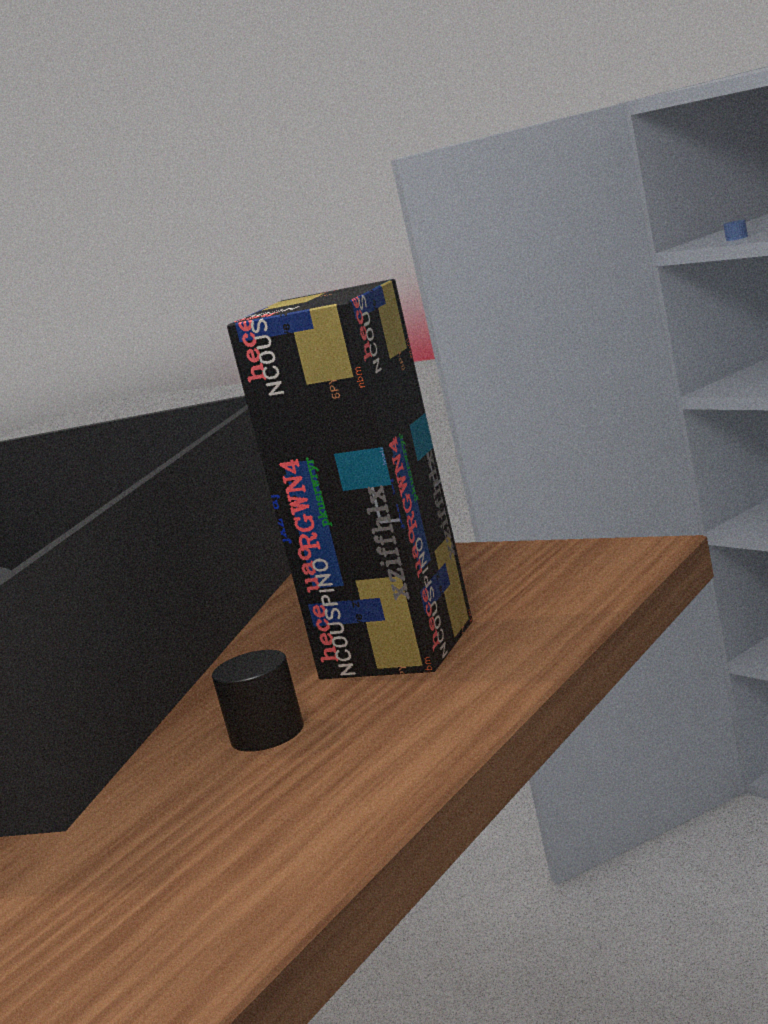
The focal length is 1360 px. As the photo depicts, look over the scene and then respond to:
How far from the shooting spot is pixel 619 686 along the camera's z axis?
1.689 metres

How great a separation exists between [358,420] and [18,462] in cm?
43.9

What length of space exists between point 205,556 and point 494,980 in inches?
35.72

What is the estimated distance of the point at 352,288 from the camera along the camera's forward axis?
0.724 meters

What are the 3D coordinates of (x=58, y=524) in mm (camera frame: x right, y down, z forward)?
(-249, 10, 1042)

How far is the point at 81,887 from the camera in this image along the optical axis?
578 mm

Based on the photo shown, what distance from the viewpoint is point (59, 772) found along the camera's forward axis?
63.7cm

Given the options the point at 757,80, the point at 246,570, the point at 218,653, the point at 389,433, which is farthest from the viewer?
the point at 757,80

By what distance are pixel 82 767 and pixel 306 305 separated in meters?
0.255

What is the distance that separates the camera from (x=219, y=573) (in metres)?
0.837

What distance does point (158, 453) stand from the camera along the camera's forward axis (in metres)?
1.002

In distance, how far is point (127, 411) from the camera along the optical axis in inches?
251.59

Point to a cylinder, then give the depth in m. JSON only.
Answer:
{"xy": [258, 700], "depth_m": 0.665}

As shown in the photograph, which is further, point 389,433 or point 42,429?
point 42,429

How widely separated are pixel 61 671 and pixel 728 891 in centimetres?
116.3

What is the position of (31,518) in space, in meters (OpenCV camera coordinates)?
(-0.271, 0.005, 1.046)

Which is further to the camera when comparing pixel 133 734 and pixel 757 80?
pixel 757 80

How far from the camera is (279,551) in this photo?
935mm
